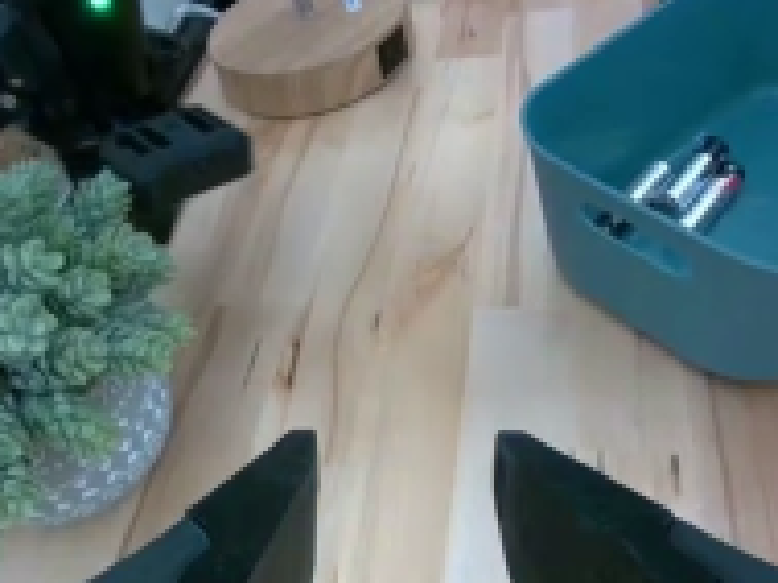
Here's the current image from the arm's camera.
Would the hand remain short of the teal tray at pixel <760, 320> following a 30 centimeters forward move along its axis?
No

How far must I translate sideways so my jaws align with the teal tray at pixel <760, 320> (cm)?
12.5 centimeters to the right

